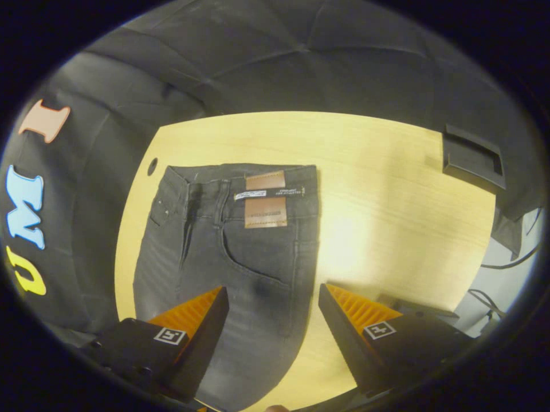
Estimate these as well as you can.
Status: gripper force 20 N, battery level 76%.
Prompt: Could you figure out which of the point at [213, 257] and the point at [360, 191] is farther away? Tell me briefly.
Response: The farther one is the point at [213, 257].

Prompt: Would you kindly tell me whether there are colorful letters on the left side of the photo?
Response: Yes, there are.

Prompt: Tell me if the waist at [242, 174] is nearer to the camera than 400mm. True or false?
Response: True

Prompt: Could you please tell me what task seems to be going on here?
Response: Handling or folding clothing

Prompt: How far into the scene is the point at [212, 123], counting from the camera? Tell me briefly.
Response: Roughly 315mm.

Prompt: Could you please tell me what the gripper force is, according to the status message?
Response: The gripper force is 20 N.

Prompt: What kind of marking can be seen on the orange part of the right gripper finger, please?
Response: A black-and-white square symbol

